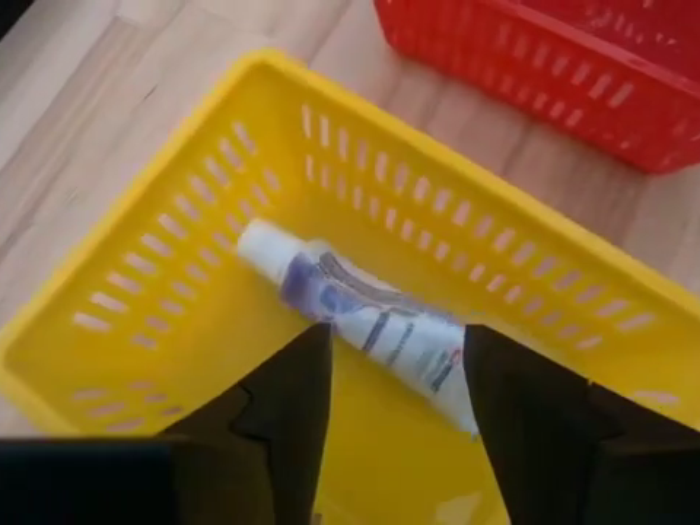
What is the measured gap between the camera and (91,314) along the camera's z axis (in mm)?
128

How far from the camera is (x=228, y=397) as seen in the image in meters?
0.071

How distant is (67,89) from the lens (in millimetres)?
197

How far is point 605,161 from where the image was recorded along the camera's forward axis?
7.14 inches

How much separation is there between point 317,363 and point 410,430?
0.083 m

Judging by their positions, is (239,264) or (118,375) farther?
(239,264)

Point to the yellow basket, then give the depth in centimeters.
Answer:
(150, 277), 14.0 centimeters

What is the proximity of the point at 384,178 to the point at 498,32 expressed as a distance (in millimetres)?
59

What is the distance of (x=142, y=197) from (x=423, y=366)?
93 millimetres

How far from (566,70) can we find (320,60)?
0.098 meters

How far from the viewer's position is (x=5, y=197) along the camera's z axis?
18.5cm

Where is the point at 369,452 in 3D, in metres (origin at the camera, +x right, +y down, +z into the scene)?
(0.006, 0.062, 0.154)

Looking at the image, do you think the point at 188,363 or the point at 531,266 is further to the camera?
the point at 188,363

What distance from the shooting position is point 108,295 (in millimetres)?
129

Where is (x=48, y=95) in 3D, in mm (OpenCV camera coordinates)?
(-125, -69, 196)

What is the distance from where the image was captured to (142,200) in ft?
0.402

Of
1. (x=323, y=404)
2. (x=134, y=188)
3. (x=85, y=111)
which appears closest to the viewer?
(x=323, y=404)

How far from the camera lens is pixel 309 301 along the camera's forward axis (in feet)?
0.478
